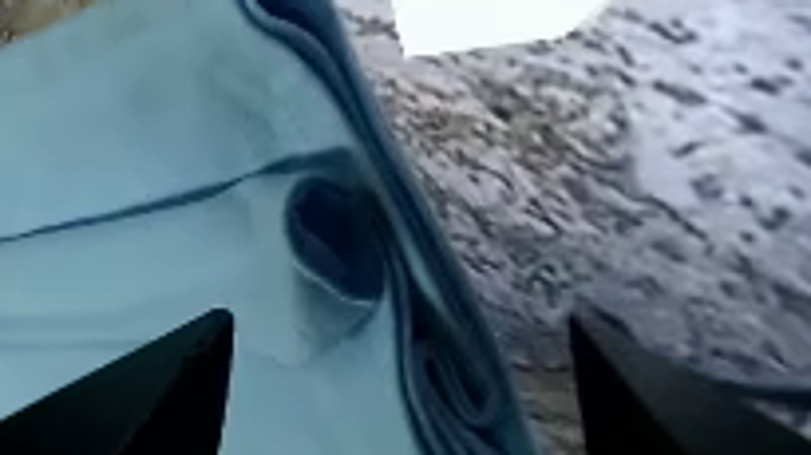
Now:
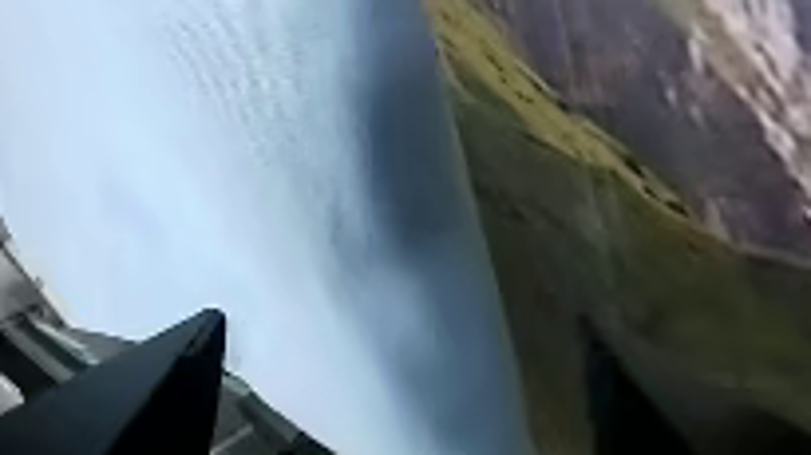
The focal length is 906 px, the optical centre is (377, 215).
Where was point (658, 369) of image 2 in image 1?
on the gripper
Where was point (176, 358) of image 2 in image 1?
on the gripper
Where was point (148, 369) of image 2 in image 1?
on the gripper
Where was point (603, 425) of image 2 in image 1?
on the gripper
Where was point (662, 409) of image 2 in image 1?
on the gripper
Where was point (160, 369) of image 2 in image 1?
on the gripper
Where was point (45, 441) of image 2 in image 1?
on the gripper
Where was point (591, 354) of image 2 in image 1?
on the gripper
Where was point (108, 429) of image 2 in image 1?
on the gripper
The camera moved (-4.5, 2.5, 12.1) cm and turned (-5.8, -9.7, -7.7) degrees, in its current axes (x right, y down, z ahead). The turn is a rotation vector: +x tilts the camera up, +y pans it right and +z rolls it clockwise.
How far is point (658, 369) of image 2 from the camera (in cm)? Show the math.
Match in image 1: it moves with the camera, so can't triangulate
Estimated depth ≈ 13.9 cm
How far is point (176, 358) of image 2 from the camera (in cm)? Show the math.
Match in image 1: it moves with the camera, so can't triangulate
Estimated depth ≈ 14.1 cm
